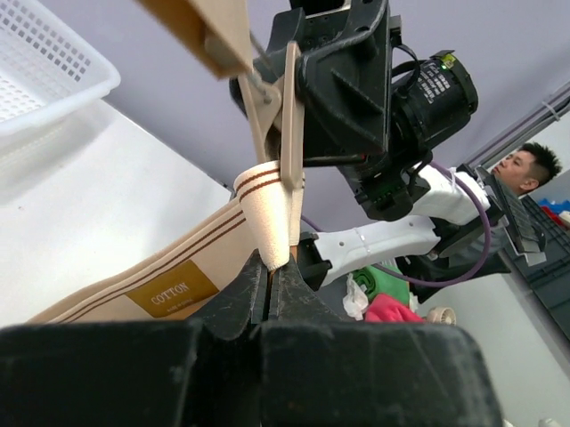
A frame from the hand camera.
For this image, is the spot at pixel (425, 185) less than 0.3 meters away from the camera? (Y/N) N
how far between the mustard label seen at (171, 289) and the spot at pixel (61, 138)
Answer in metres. 0.434 meters
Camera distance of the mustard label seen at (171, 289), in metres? 0.172 meters
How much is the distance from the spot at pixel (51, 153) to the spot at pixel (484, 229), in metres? 0.599 meters
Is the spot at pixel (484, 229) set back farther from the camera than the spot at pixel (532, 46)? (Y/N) N
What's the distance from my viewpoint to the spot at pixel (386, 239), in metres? 0.488 meters
